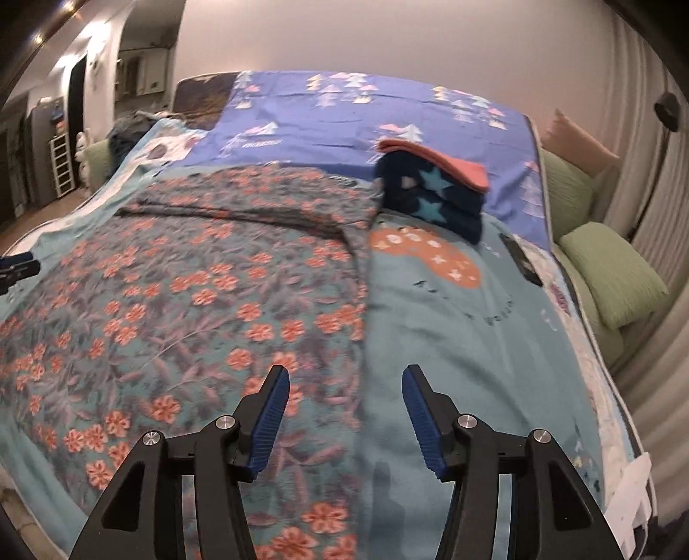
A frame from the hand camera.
**Question:** How far is the spot at (166, 249) from where the picture was taken? In mm, please. Leave out the unit.
**Answer:** 233

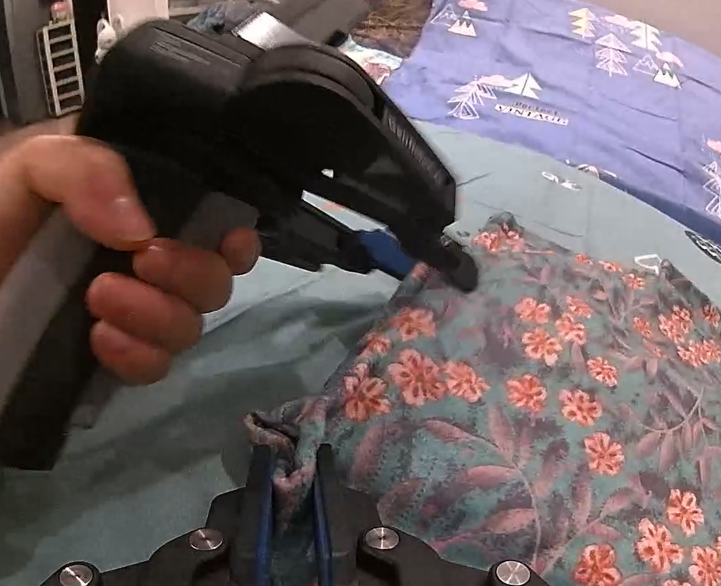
**Question:** How far is the spot at (304, 573) from where the picture was taken? In mm, please. Leave out the unit.
**Answer:** 99

